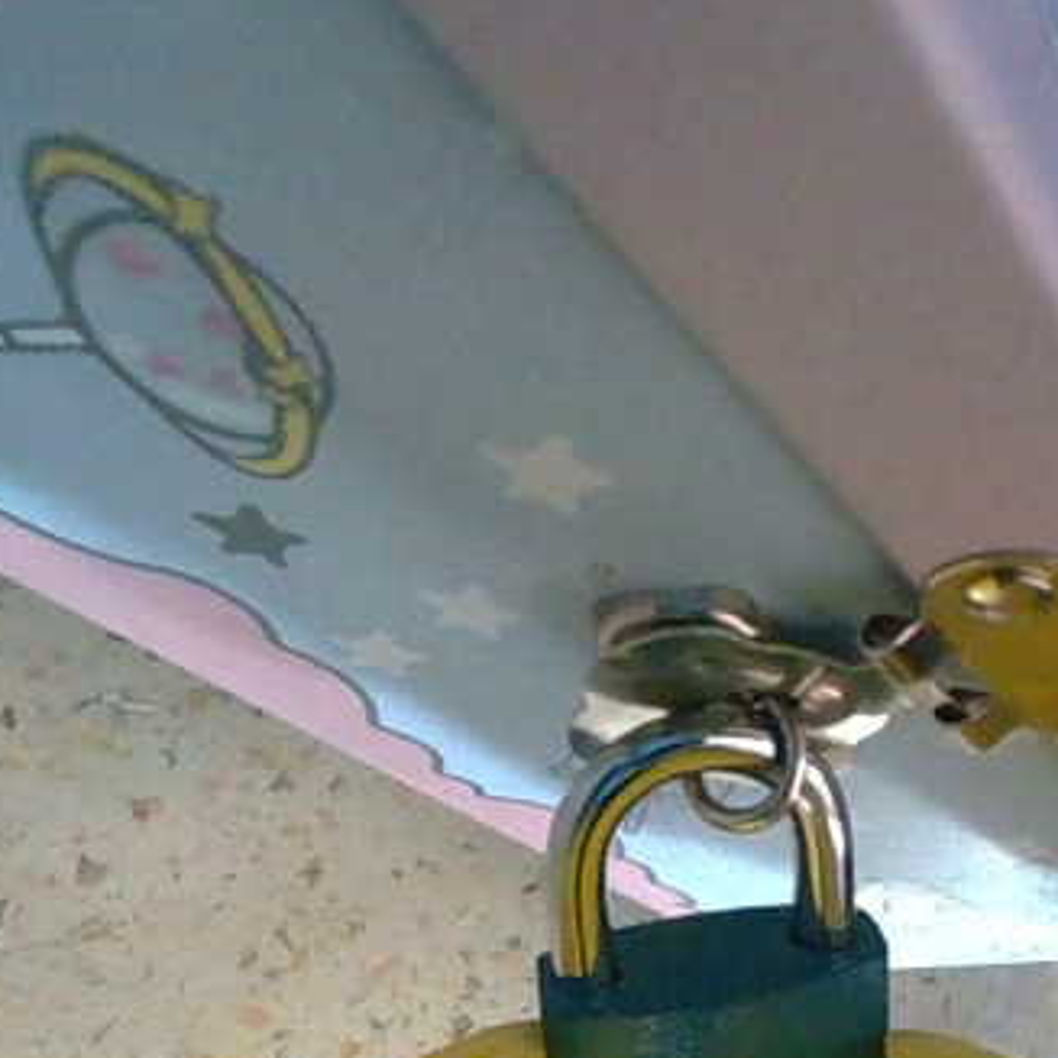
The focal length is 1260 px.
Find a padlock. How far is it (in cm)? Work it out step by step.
Position in the image: (713, 1043)
Opposite edges: (541, 1008), (883, 983)
Span in the image = √((883 - 541)² + (1008 - 983)²) = 343 px
True span ≈ 2.4 cm
Depth = focal length × true span / span in the image = 1260 × 2.4 / 343 = 8.8 cm
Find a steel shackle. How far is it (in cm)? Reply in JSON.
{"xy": [706, 739], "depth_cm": 8.2}
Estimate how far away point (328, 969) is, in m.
0.134
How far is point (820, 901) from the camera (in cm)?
8.7
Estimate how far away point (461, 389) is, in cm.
6.7
